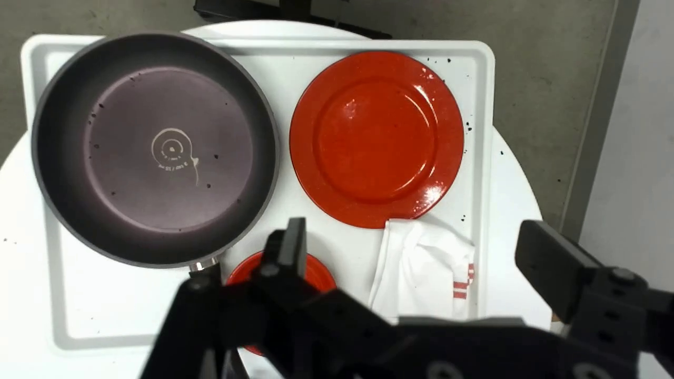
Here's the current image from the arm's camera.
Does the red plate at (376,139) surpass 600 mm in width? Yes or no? No.
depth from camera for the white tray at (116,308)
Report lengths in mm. Approx. 581 mm.
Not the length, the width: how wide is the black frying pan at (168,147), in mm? Approx. 303 mm.
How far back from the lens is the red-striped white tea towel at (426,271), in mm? Approx. 567 mm.
